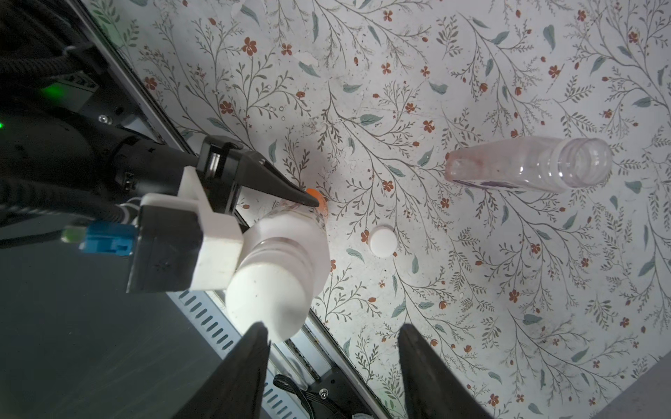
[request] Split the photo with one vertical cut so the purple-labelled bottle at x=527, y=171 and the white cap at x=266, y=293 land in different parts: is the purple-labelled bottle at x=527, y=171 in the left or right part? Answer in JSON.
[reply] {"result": "right"}
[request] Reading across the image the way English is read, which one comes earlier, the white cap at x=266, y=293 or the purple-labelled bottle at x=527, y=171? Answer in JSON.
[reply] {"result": "the white cap"}
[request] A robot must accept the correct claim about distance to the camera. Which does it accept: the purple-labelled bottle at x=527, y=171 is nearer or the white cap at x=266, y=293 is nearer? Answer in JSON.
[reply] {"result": "the white cap is nearer"}
